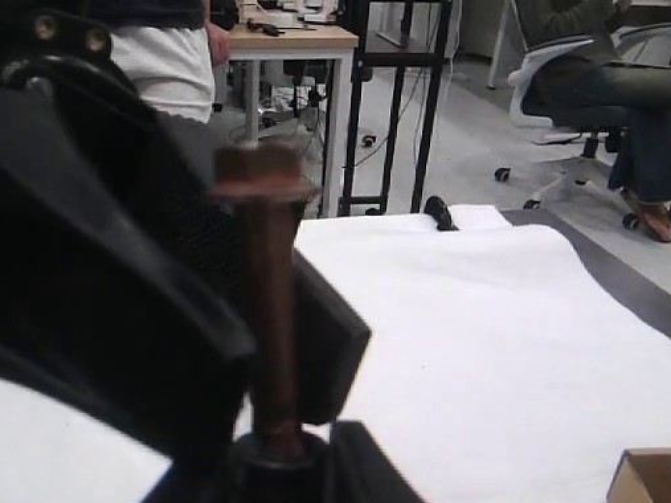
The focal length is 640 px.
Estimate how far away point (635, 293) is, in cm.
61.5
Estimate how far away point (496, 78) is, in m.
4.188
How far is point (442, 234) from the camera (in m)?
0.686
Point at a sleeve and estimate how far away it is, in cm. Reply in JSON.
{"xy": [545, 23], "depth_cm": 225.8}
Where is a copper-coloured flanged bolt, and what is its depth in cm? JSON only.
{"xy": [261, 182], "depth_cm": 9.3}
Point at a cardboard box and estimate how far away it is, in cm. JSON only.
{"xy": [658, 490], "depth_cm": 37.9}
